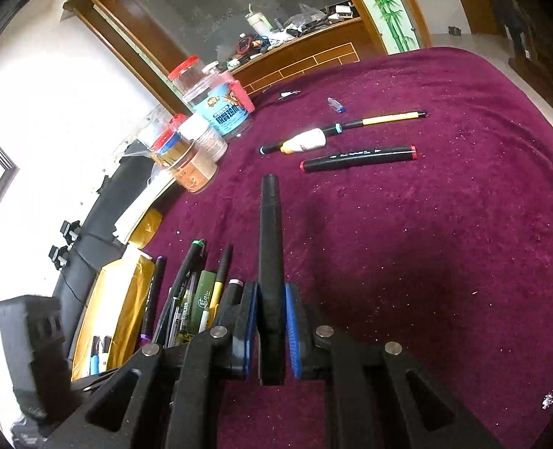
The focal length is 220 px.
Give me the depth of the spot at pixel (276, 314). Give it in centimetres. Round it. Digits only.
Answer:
11
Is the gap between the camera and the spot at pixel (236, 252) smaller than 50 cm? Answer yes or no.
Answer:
Yes.
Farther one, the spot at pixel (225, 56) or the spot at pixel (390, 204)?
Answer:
spot at pixel (225, 56)
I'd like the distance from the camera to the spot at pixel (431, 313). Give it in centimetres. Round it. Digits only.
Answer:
12
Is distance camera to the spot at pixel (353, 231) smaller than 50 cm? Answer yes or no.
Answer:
Yes.
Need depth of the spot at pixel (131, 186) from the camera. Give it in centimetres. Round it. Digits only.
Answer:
121
